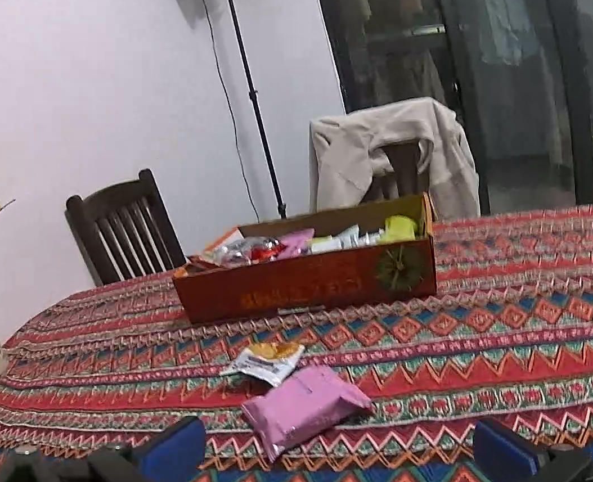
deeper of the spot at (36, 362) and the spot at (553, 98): the spot at (553, 98)
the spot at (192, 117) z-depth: 1.66 m
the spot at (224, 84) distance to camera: 1.85 m
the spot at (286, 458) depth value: 0.26 m
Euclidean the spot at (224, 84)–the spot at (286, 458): 1.85 m
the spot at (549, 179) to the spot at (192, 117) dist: 1.72 m
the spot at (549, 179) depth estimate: 1.85 m
